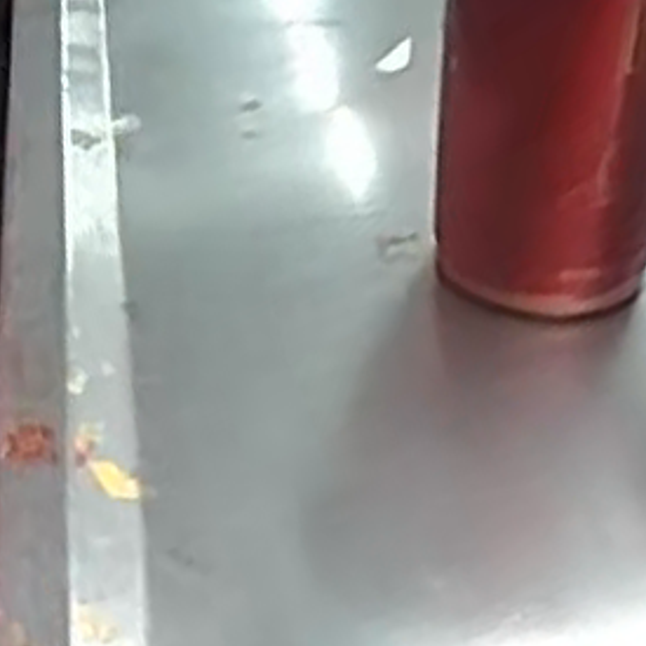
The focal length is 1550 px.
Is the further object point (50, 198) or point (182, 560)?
point (50, 198)

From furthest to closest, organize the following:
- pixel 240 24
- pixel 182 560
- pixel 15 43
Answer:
pixel 240 24
pixel 15 43
pixel 182 560

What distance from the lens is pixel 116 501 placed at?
0.46m

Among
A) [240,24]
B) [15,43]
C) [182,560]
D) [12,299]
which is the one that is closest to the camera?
[182,560]

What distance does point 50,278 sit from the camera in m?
0.54

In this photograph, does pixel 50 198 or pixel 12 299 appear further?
pixel 50 198

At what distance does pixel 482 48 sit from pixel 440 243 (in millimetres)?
79

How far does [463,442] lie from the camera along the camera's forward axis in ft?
1.57

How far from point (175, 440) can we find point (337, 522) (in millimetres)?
62

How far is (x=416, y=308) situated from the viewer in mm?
536

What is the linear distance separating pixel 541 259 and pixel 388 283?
0.06m

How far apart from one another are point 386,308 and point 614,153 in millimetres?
94

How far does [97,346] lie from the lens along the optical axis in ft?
1.69

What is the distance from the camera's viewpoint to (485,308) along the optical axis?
0.54 m

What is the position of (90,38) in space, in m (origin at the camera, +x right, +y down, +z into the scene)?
(-0.105, -0.129, 0.691)

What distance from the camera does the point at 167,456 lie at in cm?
47.8

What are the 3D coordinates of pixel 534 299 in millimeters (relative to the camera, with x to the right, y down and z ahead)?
(71, -8, 528)

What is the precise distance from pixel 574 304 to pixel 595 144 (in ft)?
0.22

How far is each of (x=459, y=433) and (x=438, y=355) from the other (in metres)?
0.04

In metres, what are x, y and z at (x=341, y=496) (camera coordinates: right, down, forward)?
(0.005, 0.051, 0.461)

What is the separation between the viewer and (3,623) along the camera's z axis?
414 mm

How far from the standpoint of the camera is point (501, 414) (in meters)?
0.50
